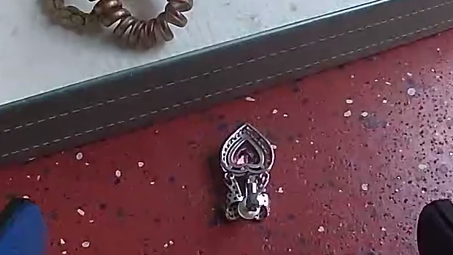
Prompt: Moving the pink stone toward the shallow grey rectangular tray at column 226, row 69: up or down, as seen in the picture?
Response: up

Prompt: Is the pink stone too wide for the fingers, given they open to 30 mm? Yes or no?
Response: no

